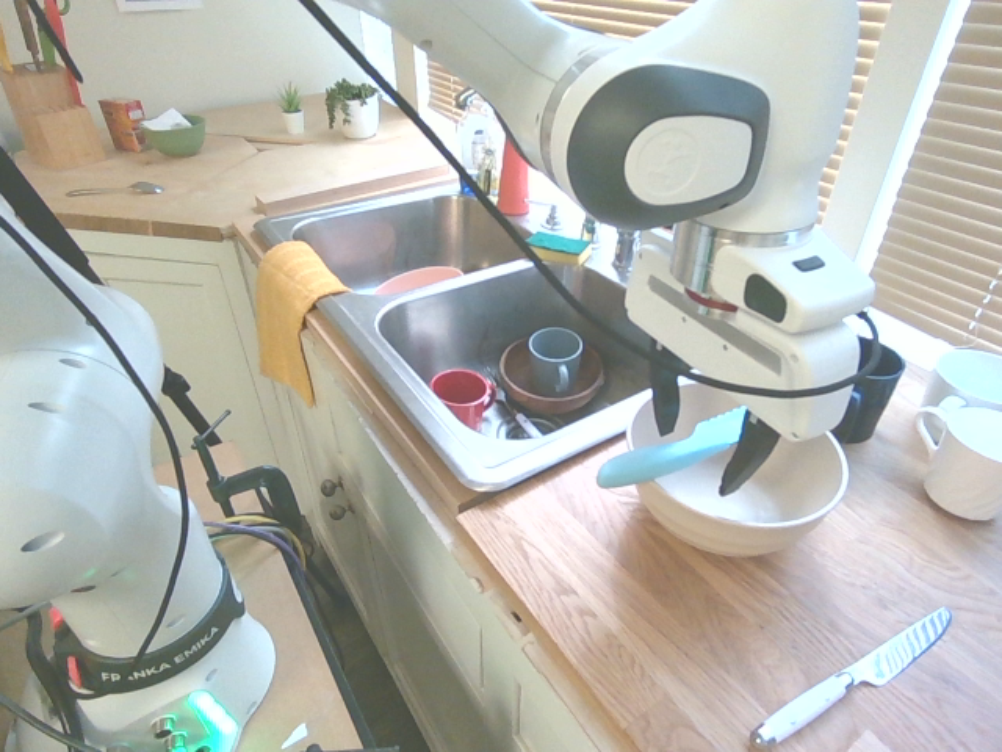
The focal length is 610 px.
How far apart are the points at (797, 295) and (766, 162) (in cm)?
7.6
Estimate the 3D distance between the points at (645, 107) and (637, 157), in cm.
2.3
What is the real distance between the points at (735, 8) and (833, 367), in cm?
20.4
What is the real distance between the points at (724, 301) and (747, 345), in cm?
3.4
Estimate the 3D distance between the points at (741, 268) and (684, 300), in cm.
8.9
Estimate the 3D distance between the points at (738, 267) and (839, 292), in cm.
5.7
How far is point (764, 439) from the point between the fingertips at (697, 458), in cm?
8.7
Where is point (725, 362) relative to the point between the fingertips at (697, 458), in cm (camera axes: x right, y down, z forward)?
-0.9, -7.9, -9.1
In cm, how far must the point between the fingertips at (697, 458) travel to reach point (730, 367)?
12.1
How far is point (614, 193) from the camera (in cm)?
32.2
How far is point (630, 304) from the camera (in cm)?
52.4
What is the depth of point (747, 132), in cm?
31.4
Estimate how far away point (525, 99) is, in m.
0.385
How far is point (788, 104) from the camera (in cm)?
32.6
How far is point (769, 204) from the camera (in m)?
0.359
